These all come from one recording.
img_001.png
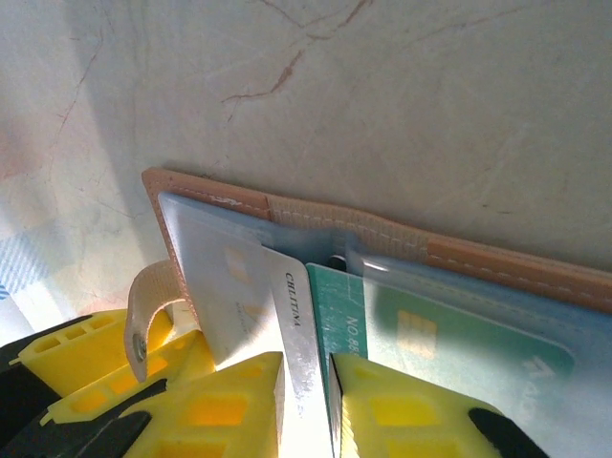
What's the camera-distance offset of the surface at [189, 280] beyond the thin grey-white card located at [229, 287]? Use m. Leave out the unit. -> 0.020
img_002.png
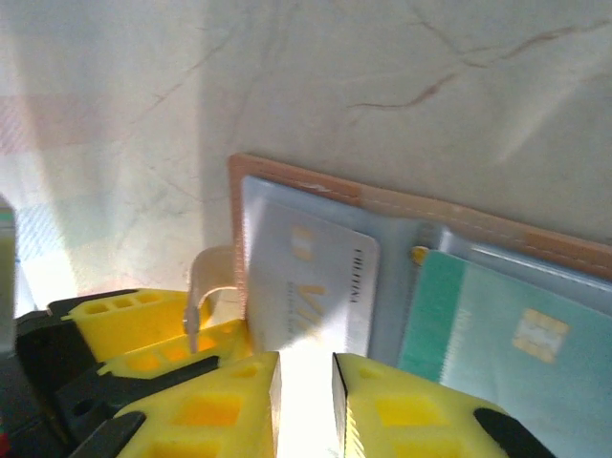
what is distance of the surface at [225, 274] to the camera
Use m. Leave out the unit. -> 0.163
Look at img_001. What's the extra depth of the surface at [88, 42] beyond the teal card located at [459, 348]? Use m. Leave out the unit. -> 0.049
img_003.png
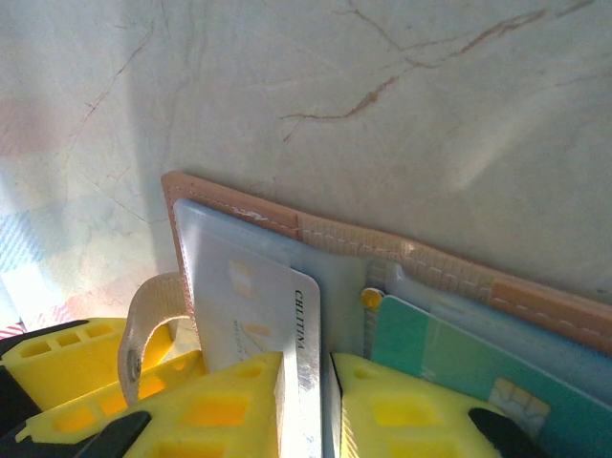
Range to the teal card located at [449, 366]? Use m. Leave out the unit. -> 0.070
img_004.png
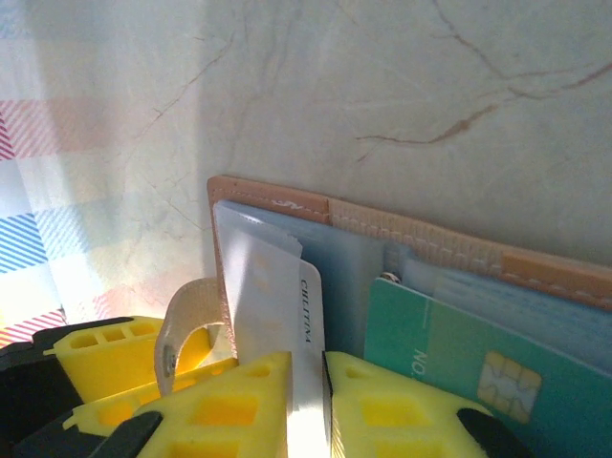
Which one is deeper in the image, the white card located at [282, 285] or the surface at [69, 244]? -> surface at [69, 244]
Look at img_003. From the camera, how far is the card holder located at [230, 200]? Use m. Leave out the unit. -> 0.104
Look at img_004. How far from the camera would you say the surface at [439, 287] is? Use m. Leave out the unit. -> 0.071
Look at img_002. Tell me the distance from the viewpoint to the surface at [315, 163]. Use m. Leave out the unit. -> 0.120
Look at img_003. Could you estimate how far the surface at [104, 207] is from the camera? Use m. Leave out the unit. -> 0.178
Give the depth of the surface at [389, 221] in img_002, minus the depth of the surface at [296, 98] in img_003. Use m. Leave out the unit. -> 0.020
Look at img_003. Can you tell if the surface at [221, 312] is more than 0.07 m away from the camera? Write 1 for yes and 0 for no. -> 1
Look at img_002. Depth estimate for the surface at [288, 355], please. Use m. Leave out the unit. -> 0.144
